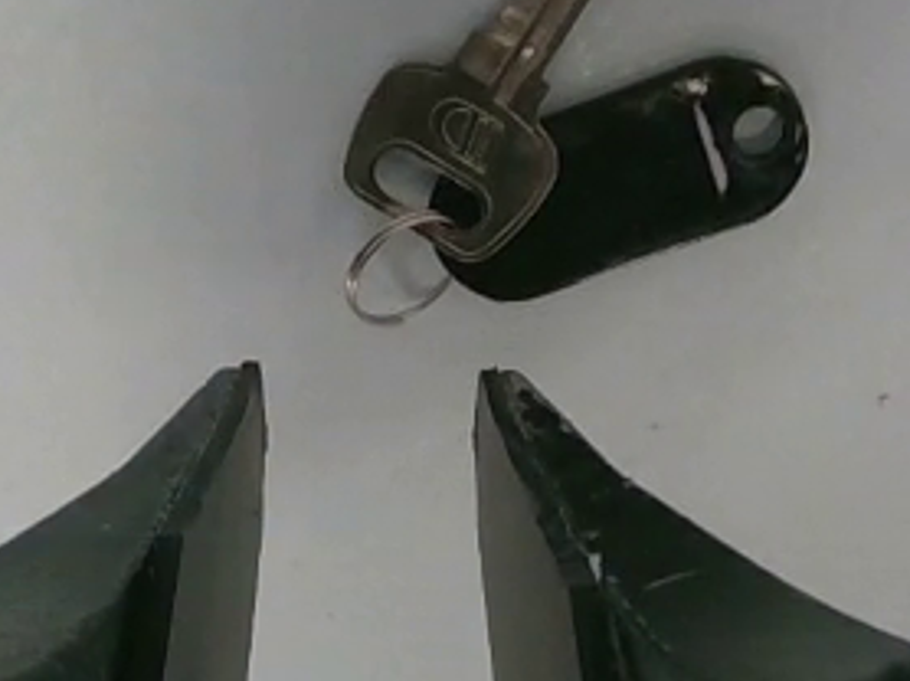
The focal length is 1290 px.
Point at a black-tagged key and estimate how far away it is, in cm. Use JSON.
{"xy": [679, 158], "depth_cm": 16.3}
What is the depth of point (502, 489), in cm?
11.5
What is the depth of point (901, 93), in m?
0.162
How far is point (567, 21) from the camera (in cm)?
15.7
